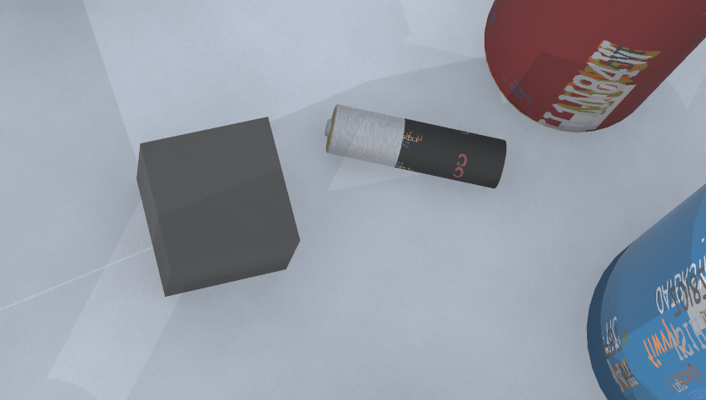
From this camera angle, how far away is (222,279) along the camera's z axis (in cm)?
50.0

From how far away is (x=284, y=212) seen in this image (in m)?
0.478

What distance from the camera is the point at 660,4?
1.411 ft

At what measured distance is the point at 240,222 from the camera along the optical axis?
475 millimetres

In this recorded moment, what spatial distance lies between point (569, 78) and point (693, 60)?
0.232ft

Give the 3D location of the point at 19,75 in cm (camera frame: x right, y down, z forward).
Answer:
(-9.5, -3.5, 51.3)

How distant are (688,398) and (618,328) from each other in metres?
0.033

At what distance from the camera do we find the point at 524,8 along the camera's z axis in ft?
1.593

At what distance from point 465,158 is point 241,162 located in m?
0.069

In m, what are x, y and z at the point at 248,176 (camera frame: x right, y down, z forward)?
(-0.028, -0.006, 0.479)

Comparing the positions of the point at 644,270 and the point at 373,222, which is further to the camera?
the point at 373,222

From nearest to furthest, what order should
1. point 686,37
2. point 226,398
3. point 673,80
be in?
1. point 686,37
2. point 226,398
3. point 673,80

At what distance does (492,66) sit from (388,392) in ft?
0.327

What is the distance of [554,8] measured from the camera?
465 millimetres

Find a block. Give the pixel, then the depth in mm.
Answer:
(216, 206), 476 mm

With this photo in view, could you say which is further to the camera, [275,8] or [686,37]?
[275,8]

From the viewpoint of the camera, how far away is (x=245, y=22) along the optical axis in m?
0.527

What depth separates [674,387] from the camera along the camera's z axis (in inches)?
18.29
